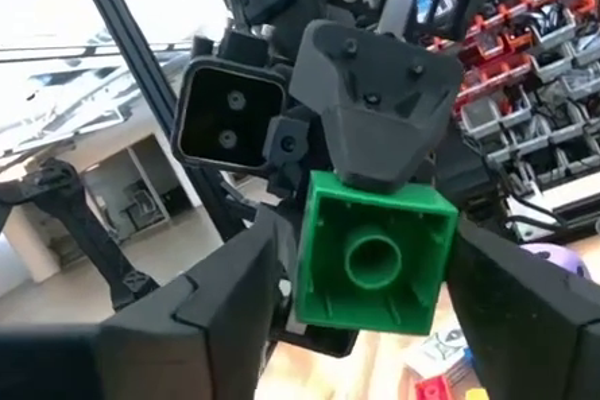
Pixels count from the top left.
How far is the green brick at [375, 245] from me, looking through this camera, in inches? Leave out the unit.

4.2

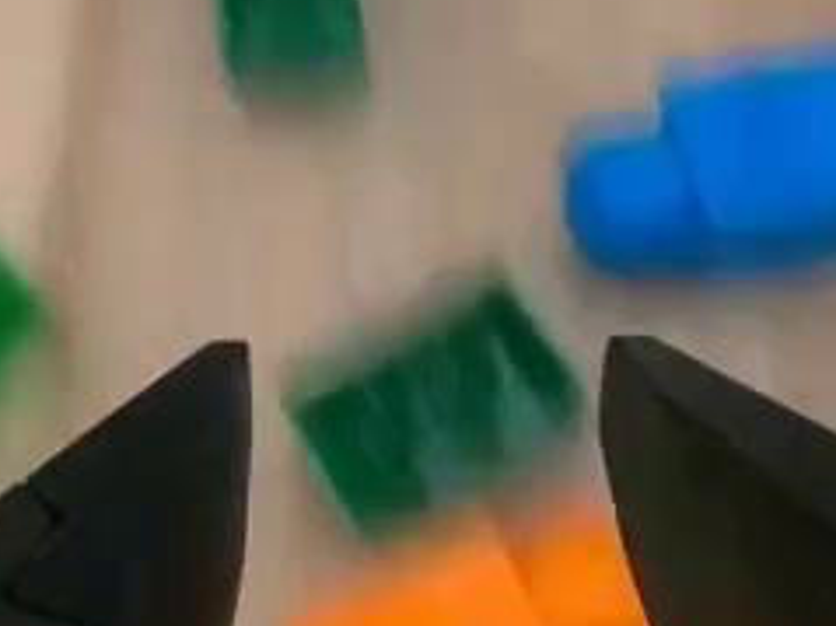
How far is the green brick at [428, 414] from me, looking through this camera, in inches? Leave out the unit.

7.9

